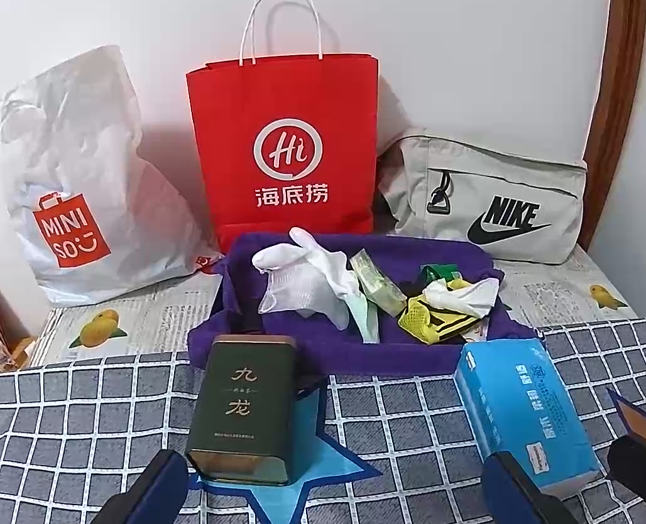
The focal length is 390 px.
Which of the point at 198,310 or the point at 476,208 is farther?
the point at 476,208

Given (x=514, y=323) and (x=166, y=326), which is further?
(x=166, y=326)

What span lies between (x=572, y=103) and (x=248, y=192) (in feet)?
2.07

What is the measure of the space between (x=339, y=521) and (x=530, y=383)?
0.21 metres

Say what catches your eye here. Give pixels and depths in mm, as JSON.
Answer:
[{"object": "grey Nike pouch", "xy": [492, 201], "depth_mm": 516}, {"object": "blue star", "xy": [291, 477], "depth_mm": 288}, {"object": "purple cloth", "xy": [341, 358], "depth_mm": 368}, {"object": "dark green tea tin", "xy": [244, 407], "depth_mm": 281}, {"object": "blue tissue pack", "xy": [523, 407], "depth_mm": 278}, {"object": "red paper bag", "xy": [284, 144], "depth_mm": 476}]

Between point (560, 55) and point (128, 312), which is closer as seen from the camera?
point (128, 312)

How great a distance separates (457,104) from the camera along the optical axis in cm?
59.7

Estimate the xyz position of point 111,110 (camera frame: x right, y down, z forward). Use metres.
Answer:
(-0.229, -0.181, 0.360)

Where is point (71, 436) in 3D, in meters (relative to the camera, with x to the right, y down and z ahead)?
(-0.268, 0.165, 0.311)

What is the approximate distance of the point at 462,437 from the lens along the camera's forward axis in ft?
1.04

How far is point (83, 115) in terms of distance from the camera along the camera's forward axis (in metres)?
0.34

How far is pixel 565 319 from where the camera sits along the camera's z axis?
17.95 inches

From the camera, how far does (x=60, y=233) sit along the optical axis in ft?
1.28

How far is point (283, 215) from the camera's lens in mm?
535

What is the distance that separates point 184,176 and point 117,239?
21.3 cm

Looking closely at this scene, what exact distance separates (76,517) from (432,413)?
0.36 m

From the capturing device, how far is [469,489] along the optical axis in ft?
0.91

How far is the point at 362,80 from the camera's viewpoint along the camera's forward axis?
1.446 feet
